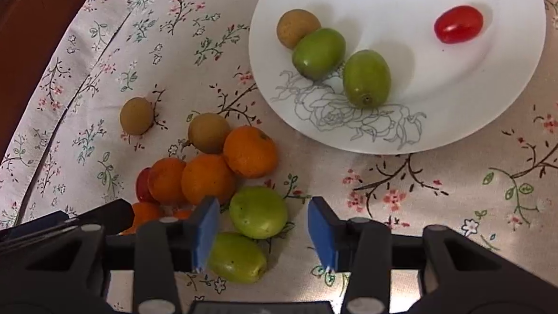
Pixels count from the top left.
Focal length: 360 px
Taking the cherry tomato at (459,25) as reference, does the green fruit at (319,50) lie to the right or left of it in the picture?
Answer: left
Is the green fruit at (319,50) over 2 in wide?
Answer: nope
